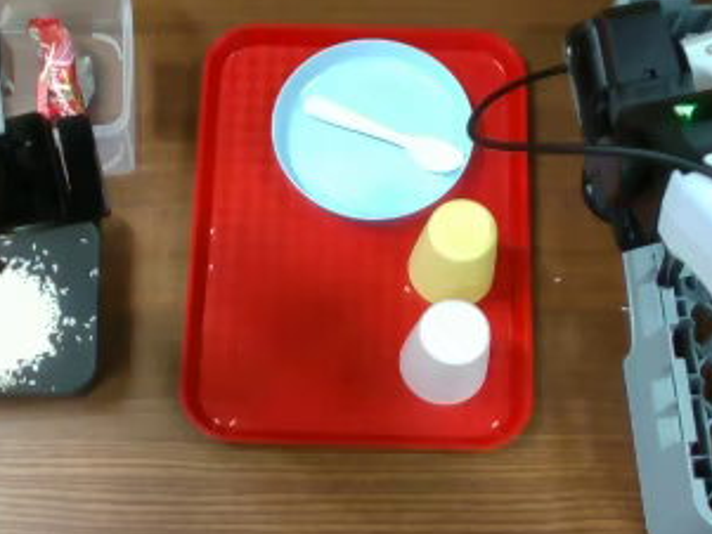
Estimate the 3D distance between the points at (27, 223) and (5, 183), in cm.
3.3
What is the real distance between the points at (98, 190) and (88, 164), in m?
0.017
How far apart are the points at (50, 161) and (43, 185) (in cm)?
1.5
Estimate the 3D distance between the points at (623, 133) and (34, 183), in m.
0.345
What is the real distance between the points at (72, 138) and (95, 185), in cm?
3.6
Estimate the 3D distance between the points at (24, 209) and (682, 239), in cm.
38.1
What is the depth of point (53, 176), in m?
0.654
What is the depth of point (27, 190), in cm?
65.6
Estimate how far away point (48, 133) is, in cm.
65.4
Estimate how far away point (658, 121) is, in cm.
57.1
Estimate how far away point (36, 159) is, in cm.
65.5
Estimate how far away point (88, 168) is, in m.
0.673
